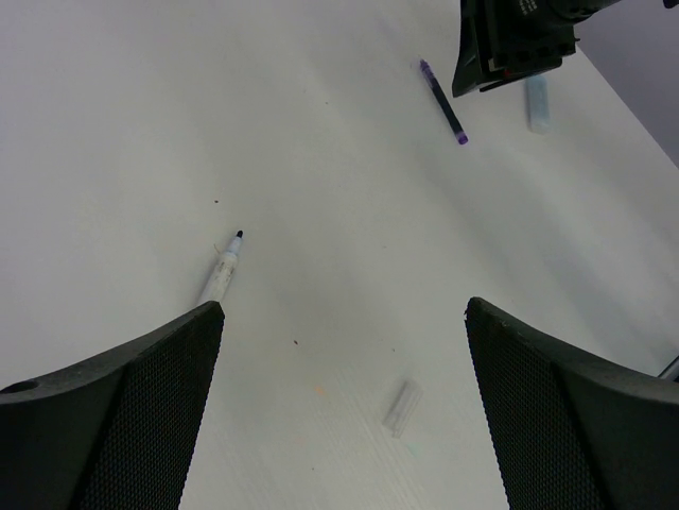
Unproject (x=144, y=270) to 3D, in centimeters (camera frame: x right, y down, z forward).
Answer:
(-15.4, 1.1, 31.8)

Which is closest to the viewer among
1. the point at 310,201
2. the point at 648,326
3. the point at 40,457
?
the point at 40,457

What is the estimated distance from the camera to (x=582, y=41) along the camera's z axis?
63.5cm

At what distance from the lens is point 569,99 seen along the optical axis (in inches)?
21.10

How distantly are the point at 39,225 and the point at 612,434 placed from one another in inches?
14.55

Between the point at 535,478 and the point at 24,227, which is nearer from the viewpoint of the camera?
the point at 535,478

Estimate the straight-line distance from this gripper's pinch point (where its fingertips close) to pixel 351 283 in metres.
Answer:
0.211

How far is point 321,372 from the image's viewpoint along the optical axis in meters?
0.326

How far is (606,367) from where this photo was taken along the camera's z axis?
0.086 meters

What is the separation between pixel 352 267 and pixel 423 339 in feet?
0.287

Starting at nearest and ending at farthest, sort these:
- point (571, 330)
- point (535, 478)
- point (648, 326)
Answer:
1. point (535, 478)
2. point (571, 330)
3. point (648, 326)

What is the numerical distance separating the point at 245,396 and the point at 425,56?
1.394ft

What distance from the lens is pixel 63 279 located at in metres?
0.301

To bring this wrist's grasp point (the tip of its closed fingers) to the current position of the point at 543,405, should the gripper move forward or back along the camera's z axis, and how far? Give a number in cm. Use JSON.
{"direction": "back", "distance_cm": 5.9}

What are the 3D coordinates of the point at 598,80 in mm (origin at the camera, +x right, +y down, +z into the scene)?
(352, -244, 570)

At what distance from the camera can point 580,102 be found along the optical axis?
0.540 m

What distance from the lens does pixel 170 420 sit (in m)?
0.107

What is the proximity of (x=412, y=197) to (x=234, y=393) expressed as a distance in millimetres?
241

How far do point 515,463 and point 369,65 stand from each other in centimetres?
44.6

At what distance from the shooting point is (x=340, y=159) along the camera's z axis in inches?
15.90

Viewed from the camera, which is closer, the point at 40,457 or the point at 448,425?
the point at 40,457

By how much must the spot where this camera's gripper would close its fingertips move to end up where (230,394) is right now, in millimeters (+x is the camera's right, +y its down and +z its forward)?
(-82, 82, 153)

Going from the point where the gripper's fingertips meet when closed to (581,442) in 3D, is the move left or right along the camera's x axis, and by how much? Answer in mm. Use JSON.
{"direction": "right", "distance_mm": 45}

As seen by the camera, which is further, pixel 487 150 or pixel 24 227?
pixel 487 150

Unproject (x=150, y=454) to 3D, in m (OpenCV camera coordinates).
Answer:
(-0.045, 0.046, 0.096)

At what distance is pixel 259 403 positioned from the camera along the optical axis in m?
0.306

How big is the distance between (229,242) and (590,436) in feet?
1.015
